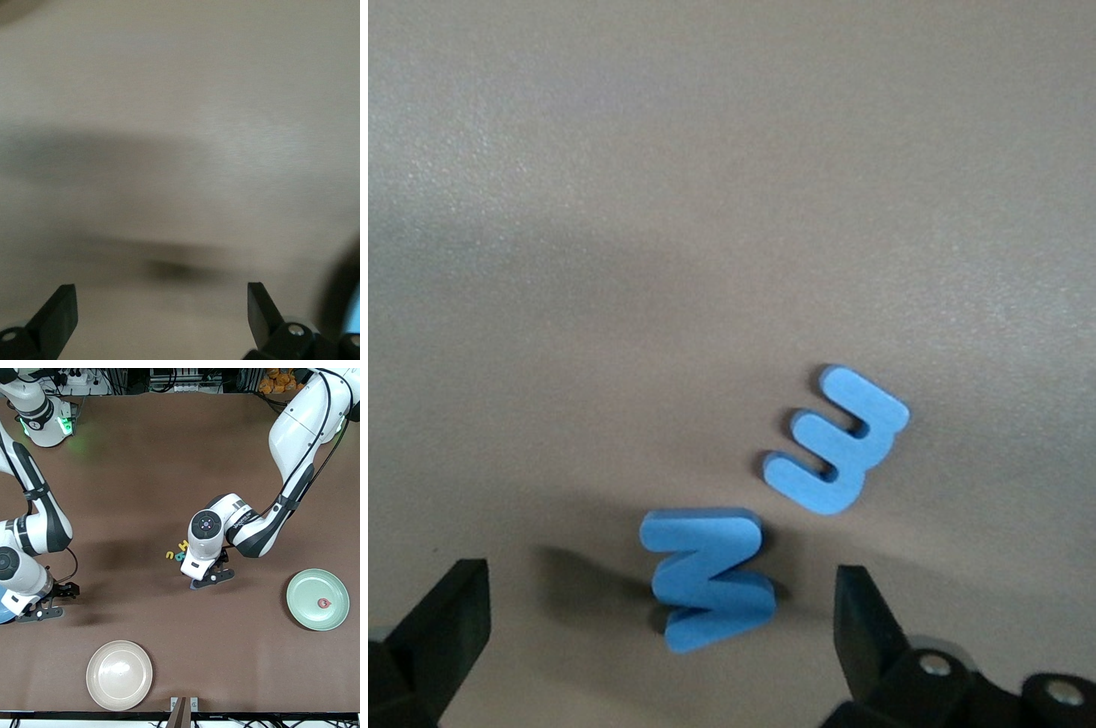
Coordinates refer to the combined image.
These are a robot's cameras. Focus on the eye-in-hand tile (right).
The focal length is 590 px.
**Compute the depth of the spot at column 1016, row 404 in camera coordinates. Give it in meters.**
0.158

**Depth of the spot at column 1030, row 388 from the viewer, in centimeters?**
15.8

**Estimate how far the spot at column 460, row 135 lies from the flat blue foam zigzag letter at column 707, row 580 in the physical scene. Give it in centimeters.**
13.3

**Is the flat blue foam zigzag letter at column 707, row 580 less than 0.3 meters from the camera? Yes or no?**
Yes.

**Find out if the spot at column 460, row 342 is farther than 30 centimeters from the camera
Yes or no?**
No.

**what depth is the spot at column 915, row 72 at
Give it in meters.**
0.148

